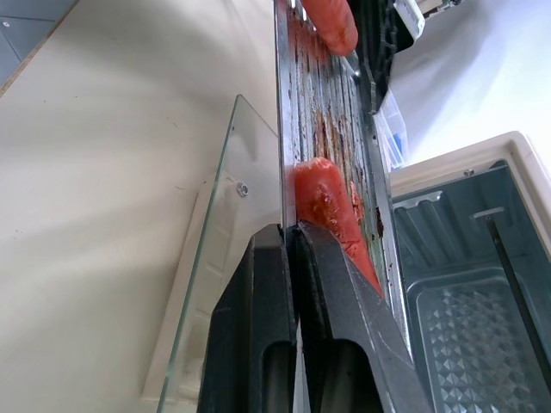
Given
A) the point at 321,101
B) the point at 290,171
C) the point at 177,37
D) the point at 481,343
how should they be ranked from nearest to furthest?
the point at 290,171 → the point at 321,101 → the point at 177,37 → the point at 481,343

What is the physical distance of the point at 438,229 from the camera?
0.36 metres

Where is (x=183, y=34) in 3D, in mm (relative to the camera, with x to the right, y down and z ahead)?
(-67, -132, 258)

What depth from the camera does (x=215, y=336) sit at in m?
0.06

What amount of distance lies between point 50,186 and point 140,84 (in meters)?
0.09

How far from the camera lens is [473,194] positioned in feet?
1.00

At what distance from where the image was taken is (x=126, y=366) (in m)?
0.14

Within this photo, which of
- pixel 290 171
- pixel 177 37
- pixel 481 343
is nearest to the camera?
pixel 290 171

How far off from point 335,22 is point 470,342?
354mm

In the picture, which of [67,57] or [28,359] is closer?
[28,359]

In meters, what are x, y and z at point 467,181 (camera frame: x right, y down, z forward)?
(0.176, -0.023, 0.300)

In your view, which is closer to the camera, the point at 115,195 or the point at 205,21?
the point at 115,195

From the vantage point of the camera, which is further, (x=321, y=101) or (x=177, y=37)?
(x=177, y=37)

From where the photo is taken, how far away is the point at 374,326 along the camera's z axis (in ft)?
0.20

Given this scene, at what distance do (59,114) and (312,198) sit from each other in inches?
5.20

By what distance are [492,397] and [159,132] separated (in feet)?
1.25

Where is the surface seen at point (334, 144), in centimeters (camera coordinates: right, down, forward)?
(2.9, -2.8, 15.3)

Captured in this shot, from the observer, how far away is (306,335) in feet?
0.22

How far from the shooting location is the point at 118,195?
0.552 feet

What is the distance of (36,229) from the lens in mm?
135

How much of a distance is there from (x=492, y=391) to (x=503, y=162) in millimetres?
222

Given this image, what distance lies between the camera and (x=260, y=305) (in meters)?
0.06

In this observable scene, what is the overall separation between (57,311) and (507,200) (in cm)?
31.0
